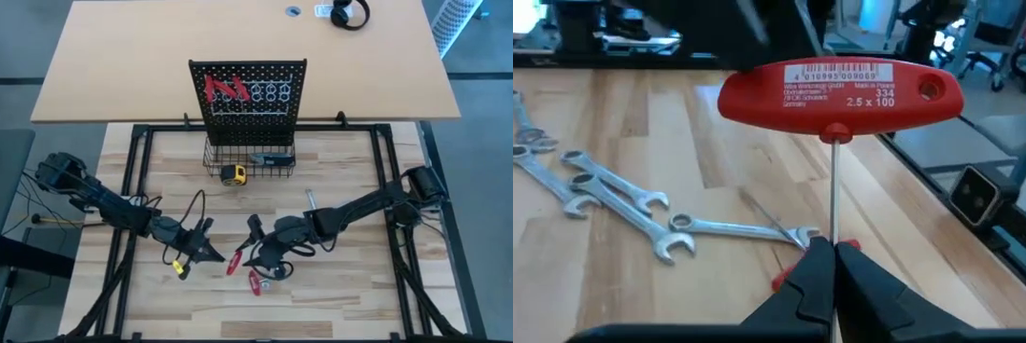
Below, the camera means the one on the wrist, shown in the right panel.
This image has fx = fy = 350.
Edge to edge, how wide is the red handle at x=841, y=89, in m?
About 0.026 meters.
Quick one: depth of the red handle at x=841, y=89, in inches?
Somewhere near 4.2 inches.
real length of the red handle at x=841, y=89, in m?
Around 0.077 meters long.
